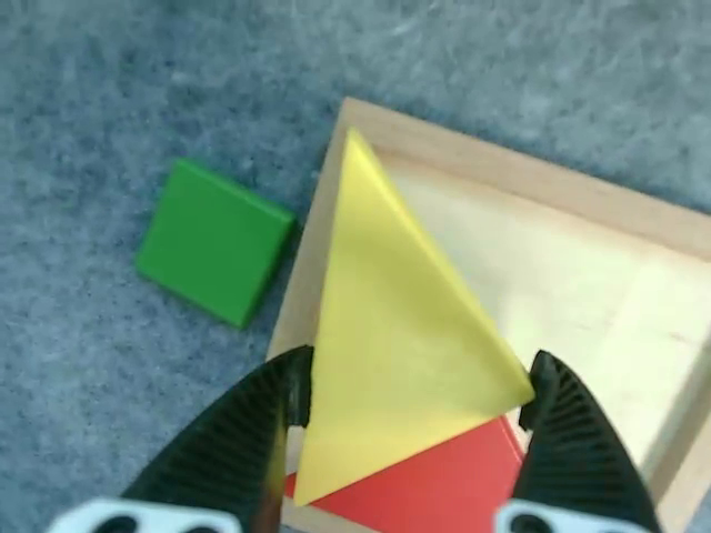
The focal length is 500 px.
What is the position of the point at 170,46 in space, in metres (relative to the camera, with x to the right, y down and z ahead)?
(-0.053, -0.060, 0.136)

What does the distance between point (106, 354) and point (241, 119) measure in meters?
0.08

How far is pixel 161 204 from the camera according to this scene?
0.14 metres

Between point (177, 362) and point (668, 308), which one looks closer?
point (668, 308)

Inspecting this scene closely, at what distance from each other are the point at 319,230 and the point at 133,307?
0.07 metres

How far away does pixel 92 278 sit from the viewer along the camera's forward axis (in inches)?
5.97

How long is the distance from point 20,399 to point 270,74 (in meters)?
0.13

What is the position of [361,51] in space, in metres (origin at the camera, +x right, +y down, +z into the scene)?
(-0.002, -0.056, 0.130)

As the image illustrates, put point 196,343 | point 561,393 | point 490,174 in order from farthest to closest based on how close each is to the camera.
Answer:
point 196,343 > point 490,174 > point 561,393

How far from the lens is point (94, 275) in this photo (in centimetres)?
15.1

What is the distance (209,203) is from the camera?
0.13 m

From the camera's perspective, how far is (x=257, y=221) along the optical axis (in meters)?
0.13

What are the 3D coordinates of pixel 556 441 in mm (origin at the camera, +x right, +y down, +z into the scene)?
(33, 31, 89)

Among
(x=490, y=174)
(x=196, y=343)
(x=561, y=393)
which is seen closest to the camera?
(x=561, y=393)

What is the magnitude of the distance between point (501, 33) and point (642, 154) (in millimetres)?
46

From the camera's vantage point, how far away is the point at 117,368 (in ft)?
0.51

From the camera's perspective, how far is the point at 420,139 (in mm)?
125

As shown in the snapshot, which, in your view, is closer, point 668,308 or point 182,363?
point 668,308

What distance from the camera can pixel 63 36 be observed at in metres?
0.14

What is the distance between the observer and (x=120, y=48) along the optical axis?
138mm

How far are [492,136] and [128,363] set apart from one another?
0.415 feet

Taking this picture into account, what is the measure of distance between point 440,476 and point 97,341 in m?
0.11
